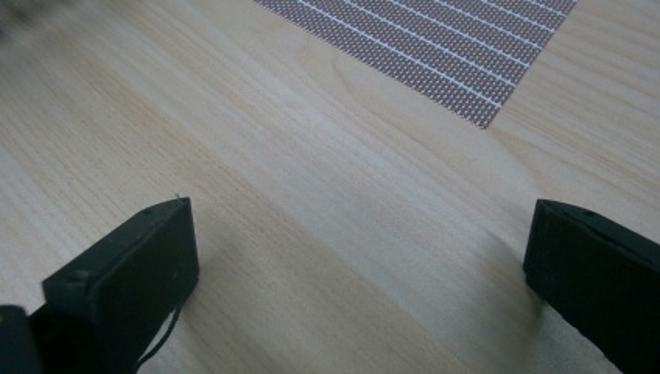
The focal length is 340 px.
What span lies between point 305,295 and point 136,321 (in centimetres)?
4.4

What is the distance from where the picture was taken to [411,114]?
12.1 cm

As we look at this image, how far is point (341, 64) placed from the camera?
131 millimetres

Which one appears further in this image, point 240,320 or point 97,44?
point 97,44

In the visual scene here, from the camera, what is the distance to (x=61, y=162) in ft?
0.374

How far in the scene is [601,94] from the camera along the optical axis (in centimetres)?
12.4

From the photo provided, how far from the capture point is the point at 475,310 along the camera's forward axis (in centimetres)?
9.2

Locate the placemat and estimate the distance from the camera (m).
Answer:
(475, 53), 0.133 m

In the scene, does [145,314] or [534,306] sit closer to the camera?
[145,314]

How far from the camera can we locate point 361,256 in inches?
3.90

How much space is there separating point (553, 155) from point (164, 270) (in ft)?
0.397

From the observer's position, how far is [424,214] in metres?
0.104

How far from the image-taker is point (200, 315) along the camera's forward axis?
9.2cm

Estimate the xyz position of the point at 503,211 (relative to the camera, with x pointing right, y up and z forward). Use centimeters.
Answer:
(5.4, -0.8, 10.5)

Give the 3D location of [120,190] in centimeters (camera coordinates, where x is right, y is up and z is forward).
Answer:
(-6.8, -0.1, 10.9)

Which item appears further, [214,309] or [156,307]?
[214,309]

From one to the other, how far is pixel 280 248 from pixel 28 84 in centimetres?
12.0

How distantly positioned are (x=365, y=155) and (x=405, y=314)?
51 mm
